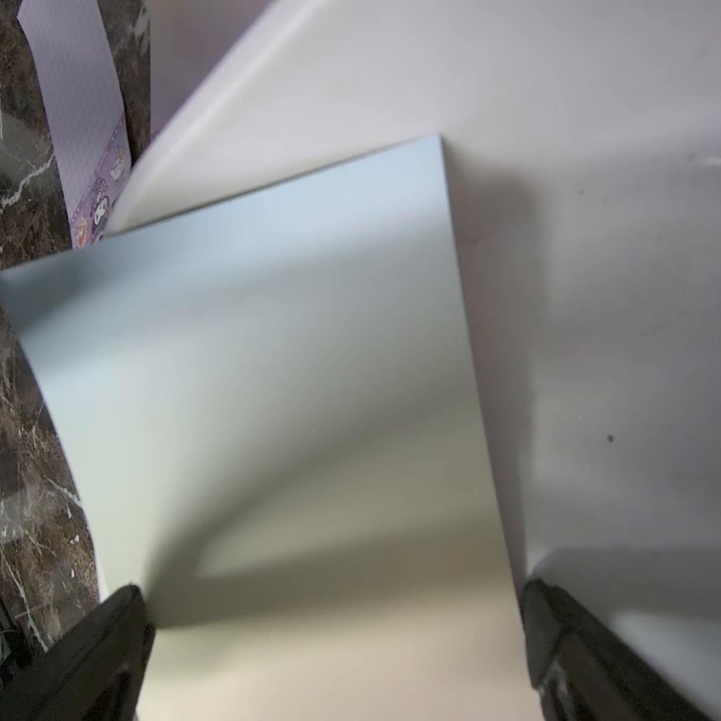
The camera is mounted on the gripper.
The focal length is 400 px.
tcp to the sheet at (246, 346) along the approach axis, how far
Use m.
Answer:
approximately 0.010 m
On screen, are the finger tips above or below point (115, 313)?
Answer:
below
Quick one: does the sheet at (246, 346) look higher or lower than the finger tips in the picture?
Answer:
higher
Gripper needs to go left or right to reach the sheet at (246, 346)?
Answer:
left
